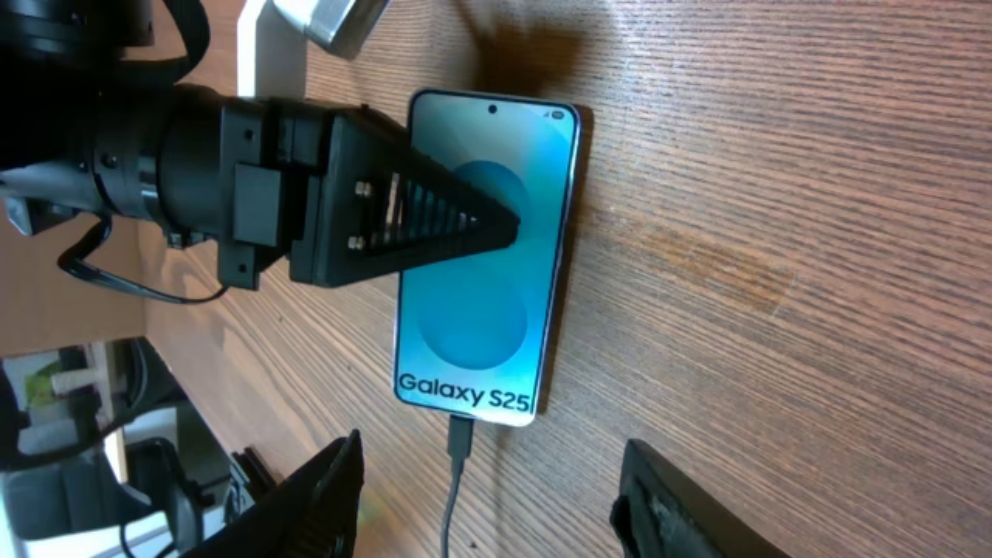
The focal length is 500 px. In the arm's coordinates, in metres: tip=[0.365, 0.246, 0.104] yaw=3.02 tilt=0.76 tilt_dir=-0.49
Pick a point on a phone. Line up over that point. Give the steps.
Phone: pixel (476, 299)
Where the gripper would land: (706, 333)
Error right in the image ~ -0.093 m
Error up in the image ~ 0.002 m
Image right, in the arm's axes = (cos(yaw), sin(yaw)) = (cos(3.02), sin(3.02)) = (-0.993, 0.121)
Image up, in the arm's axes = (-sin(yaw), cos(yaw)) = (-0.121, -0.993)
Move = error right * image right + error up * image up = -0.093 * (-0.993, 0.121) + 0.002 * (-0.121, -0.993) = (0.092, -0.013) m
New position = tip + move = (0.365, 0.246) + (0.092, -0.013) = (0.457, 0.233) m
Length of the move = sqrt(0.092**2 + (-0.013)**2) = 0.093 m
Already lined up (within 0.02 m)? 0.093 >= 0.02, so no
